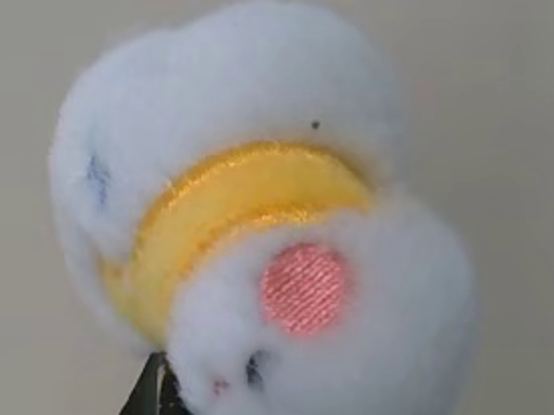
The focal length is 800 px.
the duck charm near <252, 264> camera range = 3 inches
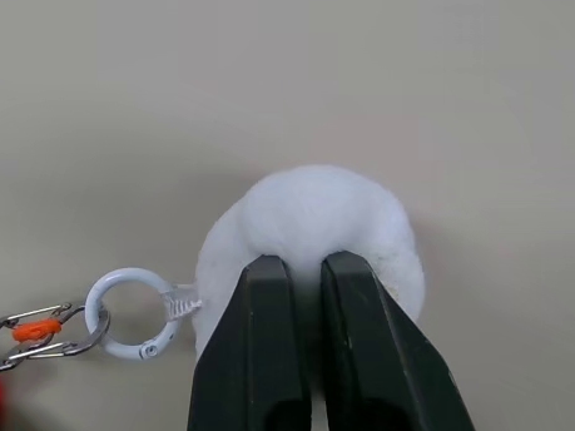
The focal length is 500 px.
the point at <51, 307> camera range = 5 inches
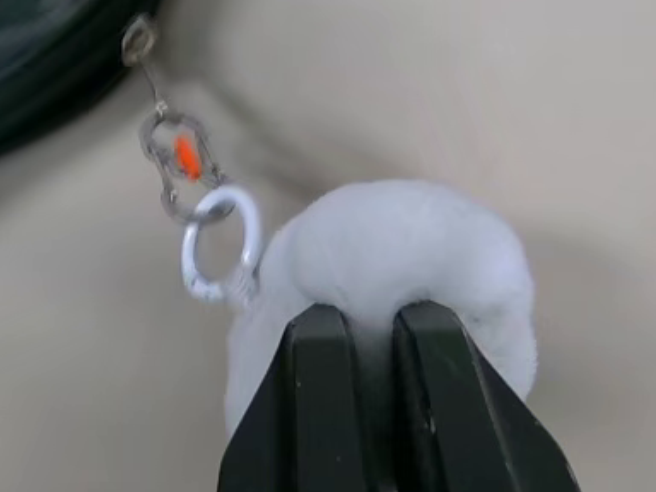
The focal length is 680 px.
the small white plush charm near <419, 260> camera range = 4 inches
